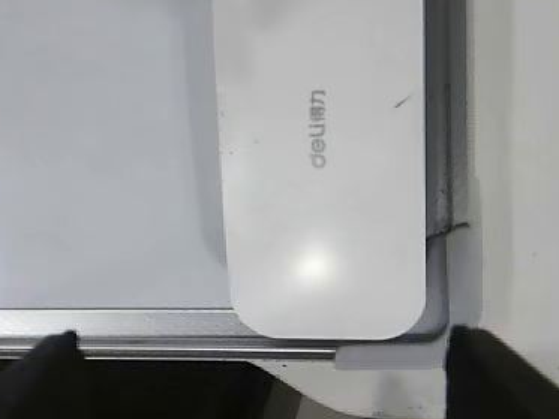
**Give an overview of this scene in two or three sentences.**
A white object with rounded corners and grey deli lettering lies over the edge of a pale, smooth board with a metallic frame. The frame has a grey corner piece, and a whitish surface is visible to the right. Dark, blurry gripper fingers show at the two lower corners of the view.

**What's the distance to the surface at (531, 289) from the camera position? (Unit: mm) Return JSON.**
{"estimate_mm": 259}

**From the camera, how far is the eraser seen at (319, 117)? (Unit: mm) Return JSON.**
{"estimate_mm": 218}

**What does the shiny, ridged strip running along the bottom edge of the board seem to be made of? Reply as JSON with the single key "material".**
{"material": "metal"}

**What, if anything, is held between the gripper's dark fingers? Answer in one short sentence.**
Nothing is held between the gripper's fingers.

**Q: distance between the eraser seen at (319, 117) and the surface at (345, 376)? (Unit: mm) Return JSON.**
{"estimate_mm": 107}

